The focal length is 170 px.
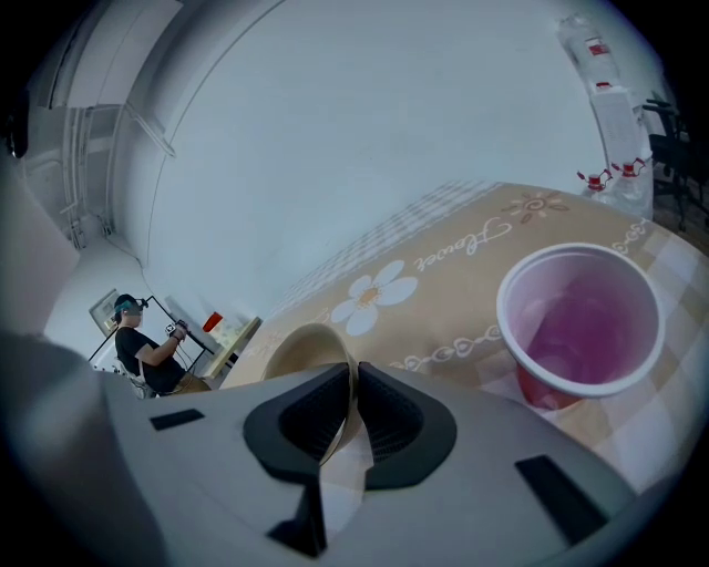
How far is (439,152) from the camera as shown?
54.5 centimetres

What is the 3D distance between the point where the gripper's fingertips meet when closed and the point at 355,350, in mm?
118

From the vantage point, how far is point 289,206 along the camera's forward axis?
2.566 ft

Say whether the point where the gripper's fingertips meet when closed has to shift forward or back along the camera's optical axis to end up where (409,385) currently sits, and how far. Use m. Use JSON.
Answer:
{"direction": "back", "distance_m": 0.034}

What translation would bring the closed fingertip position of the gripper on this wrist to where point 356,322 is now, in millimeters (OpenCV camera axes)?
(14, 12, 159)

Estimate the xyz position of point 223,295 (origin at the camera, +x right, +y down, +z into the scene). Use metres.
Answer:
(-1.148, 0.112, 1.272)

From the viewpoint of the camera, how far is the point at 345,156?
62.2cm

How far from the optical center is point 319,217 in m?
0.791

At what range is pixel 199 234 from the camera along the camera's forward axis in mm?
965

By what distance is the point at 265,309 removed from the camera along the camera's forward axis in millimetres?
1246

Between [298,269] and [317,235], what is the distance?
0.261 metres

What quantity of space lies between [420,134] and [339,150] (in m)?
0.348

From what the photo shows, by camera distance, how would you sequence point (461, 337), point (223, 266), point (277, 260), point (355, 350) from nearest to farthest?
1. point (461, 337)
2. point (355, 350)
3. point (277, 260)
4. point (223, 266)

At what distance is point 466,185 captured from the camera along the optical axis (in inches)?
15.77

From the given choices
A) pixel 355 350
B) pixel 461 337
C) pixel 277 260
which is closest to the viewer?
pixel 461 337

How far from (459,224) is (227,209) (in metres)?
1.168

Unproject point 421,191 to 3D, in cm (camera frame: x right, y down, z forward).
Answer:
(30.6, -40.2, 64.6)

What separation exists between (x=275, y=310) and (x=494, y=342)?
2.609 ft

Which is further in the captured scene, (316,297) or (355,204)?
(355,204)

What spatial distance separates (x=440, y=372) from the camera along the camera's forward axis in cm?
12.5

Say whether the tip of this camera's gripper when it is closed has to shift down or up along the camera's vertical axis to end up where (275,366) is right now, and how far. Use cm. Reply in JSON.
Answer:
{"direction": "down", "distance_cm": 2.9}

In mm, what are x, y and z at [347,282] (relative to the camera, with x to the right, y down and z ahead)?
(-11, 1, 420)

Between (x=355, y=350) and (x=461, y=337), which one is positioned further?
(x=355, y=350)

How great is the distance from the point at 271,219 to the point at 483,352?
3.266ft

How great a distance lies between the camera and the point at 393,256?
364 millimetres

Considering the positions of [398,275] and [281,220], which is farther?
[281,220]

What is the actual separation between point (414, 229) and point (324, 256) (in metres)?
0.593
